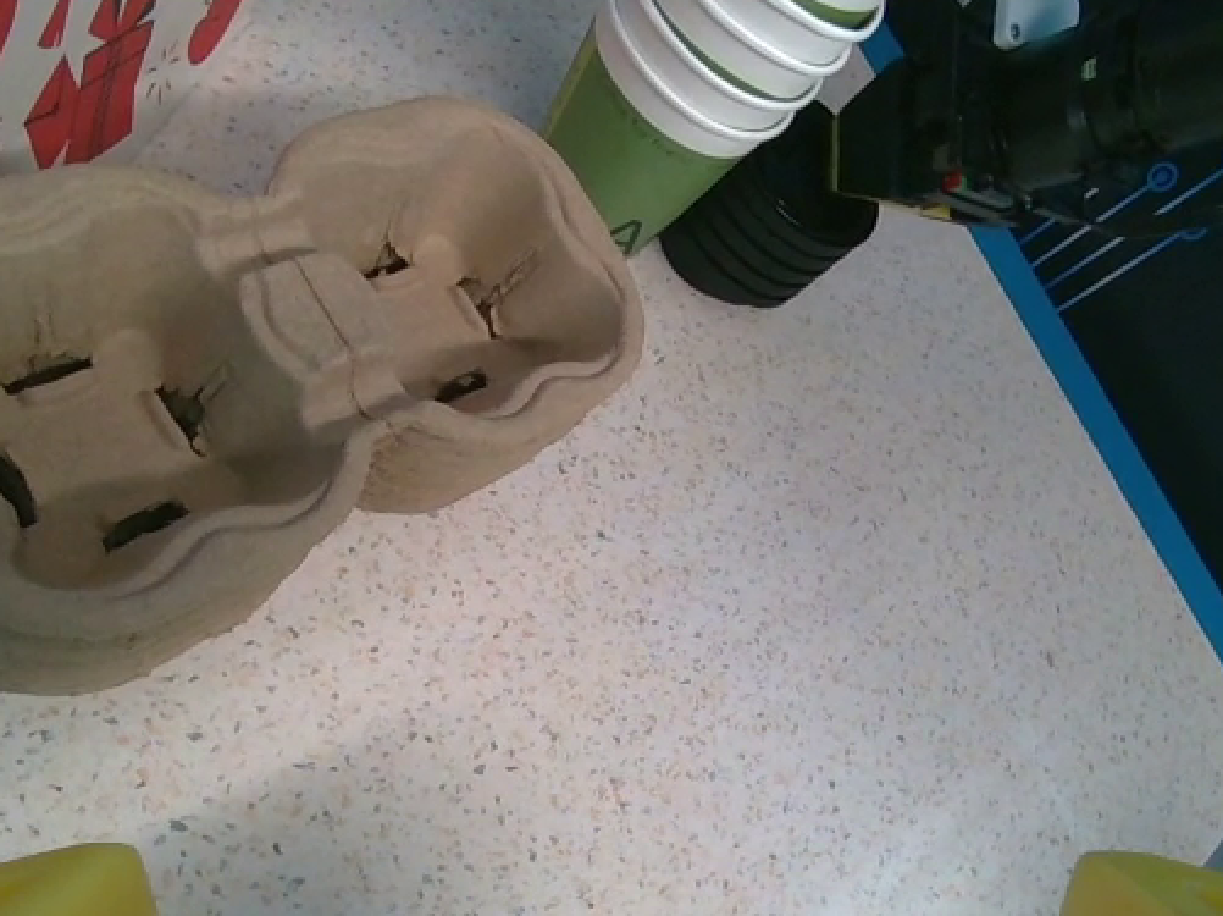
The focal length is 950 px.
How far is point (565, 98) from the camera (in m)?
0.382
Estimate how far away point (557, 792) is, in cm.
33.9
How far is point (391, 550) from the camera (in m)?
0.341
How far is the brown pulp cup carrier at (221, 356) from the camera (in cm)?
23.5
